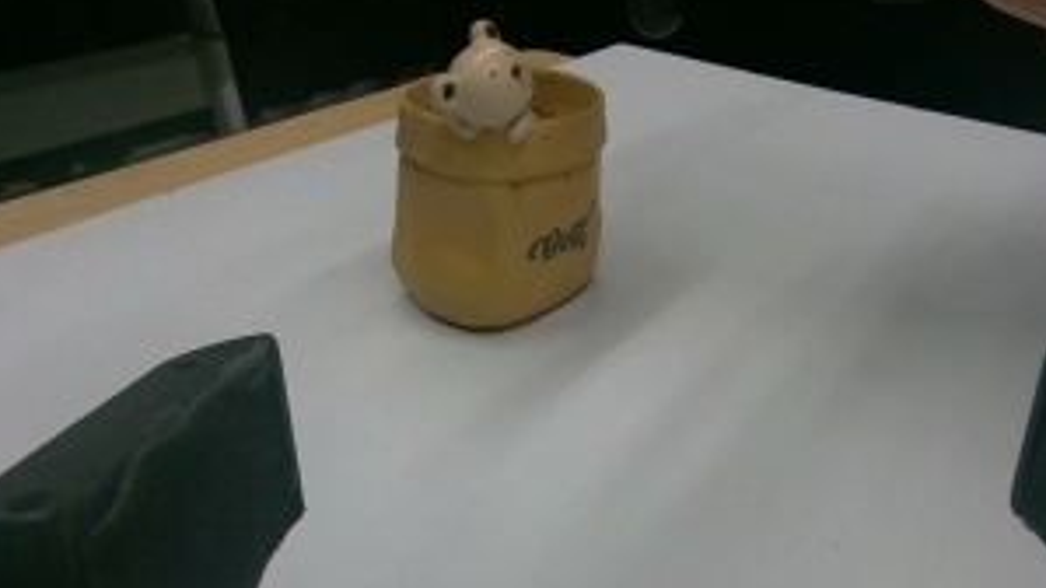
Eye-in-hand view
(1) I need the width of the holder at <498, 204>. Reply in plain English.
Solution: The physical width of the holder at <498, 204> comes out to 72 mm.
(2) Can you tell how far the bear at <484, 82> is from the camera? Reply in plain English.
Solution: In camera coordinates, the bear at <484, 82> has a depth of 232 mm.
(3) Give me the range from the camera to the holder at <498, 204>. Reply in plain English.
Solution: The holder at <498, 204> sits 263 mm from the camera.
